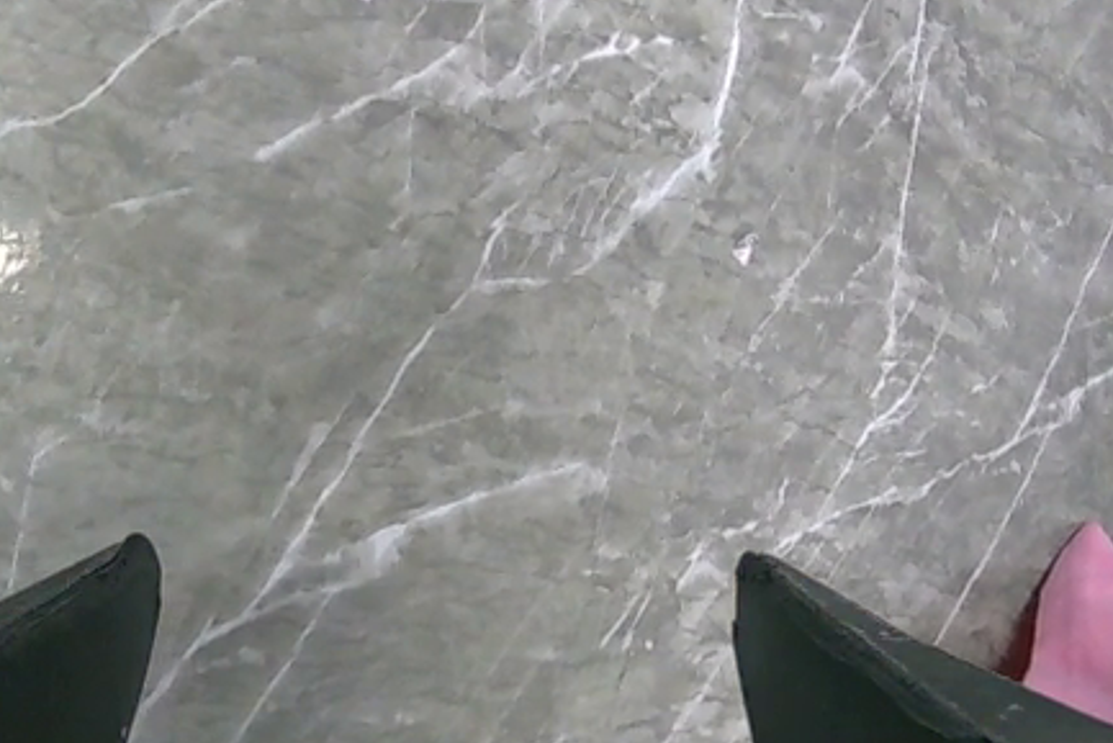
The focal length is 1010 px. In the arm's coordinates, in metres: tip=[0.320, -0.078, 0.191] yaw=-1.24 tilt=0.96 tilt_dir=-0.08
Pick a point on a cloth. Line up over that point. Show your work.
Cloth: at (1111, 651)
Spot straight below the gripper: (174, 489)
Error right in the image ≈ 0.408 m
Error up in the image ≈ -0.081 m
Image right, in the arm's axes = (cos(yaw), sin(yaw)) = (cos(-1.24), sin(-1.24)) = (0.325, -0.946)
Image up, in the arm's axes = (-sin(yaw), cos(yaw)) = (0.946, 0.325)
Move = error right × image right + error up × image up = 0.408 × (0.325, -0.946) + (-0.081) × (0.946, 0.325) = (0.056, -0.412) m
Target = tip + move = (0.320, -0.078) + (0.056, -0.412) = (0.376, -0.490) m
Distance to move = √(0.056² + (-0.412)²) = 0.416 m
Already lined up (within 0.02 m)? 0.416 ≥ 0.02, so no
